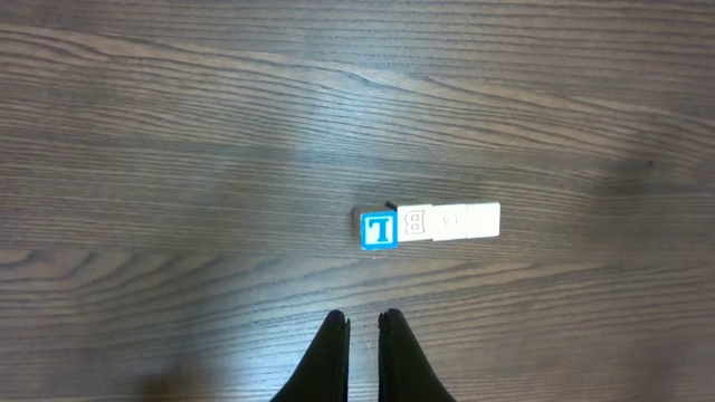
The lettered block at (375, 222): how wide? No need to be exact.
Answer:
Approximately 30 millimeters
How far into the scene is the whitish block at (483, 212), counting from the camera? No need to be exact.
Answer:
Approximately 304 millimeters
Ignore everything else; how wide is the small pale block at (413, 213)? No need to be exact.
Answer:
Approximately 25 millimeters
